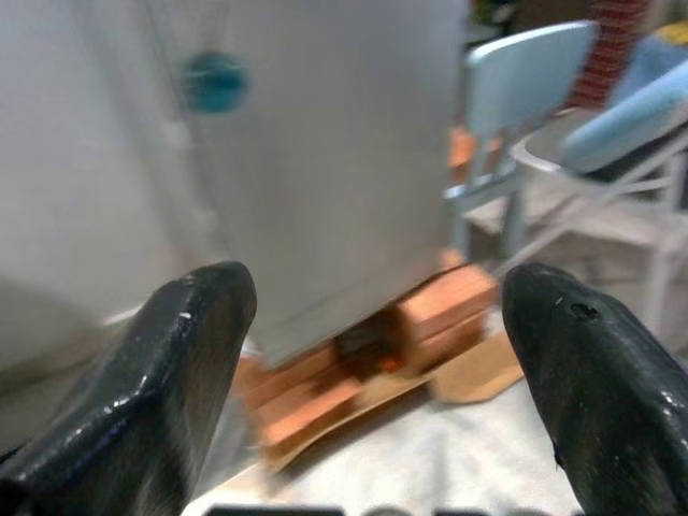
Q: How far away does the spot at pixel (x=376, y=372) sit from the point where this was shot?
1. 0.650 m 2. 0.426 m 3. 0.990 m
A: 3. 0.990 m
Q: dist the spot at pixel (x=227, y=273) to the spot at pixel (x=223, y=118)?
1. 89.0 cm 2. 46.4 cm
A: 2. 46.4 cm
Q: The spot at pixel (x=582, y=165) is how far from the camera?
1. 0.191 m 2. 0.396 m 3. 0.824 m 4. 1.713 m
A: 3. 0.824 m
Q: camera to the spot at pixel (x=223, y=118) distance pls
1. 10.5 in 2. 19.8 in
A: 2. 19.8 in
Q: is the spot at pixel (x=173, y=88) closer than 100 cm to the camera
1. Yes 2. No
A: 1. Yes
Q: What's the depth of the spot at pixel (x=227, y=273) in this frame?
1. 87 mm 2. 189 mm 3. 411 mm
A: 1. 87 mm
